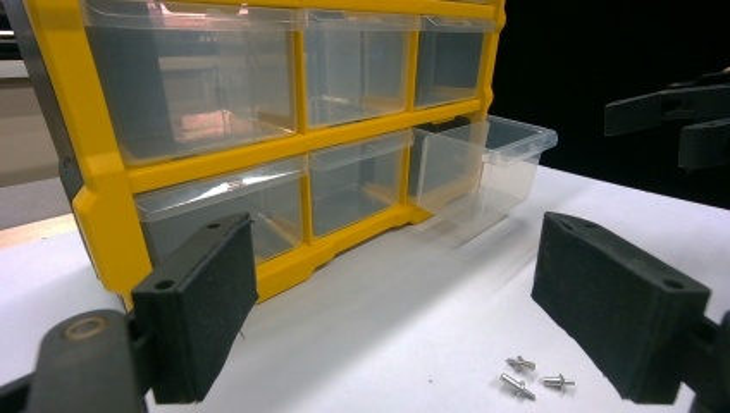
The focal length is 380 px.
By my estimate, pixel column 610, row 203 is 467 mm from the camera.
Looking at pixel column 100, row 98 and pixel column 562, row 203, the one further back is pixel column 562, row 203.
Pixel column 298, row 286 has a depth from the camera of 301 mm.
